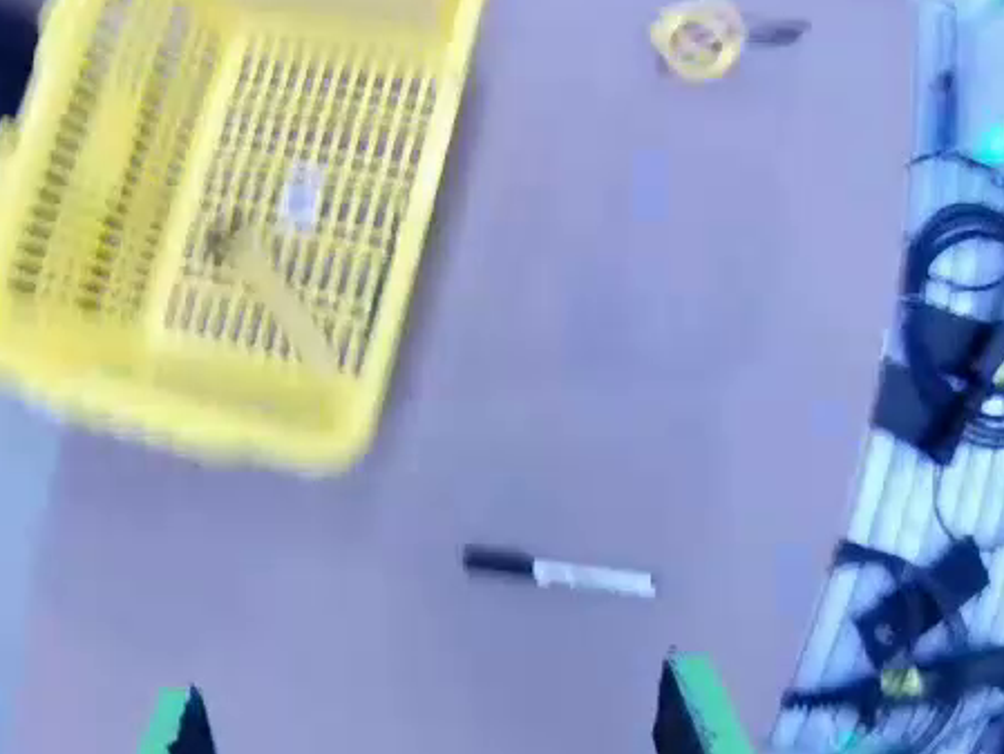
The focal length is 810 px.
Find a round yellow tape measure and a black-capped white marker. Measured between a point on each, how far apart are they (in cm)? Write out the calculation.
Round yellow tape measure: at (698, 34), depth ~ 52.8 cm
Black-capped white marker: at (479, 558), depth ~ 57.6 cm
Gap in the image plane ~ 43.3 cm
Depth gap = 57.6 - 52.8 = 4.8 cm
Total distance = sqrt(gap in the image plane**2 + depth gap**2) = sqrt(43.3**2 + 4.8**2) = 43.6 cm
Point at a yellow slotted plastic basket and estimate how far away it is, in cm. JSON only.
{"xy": [215, 168], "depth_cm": 59.0}
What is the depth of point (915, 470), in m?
0.668
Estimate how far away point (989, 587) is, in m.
0.655
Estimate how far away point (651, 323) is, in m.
0.554
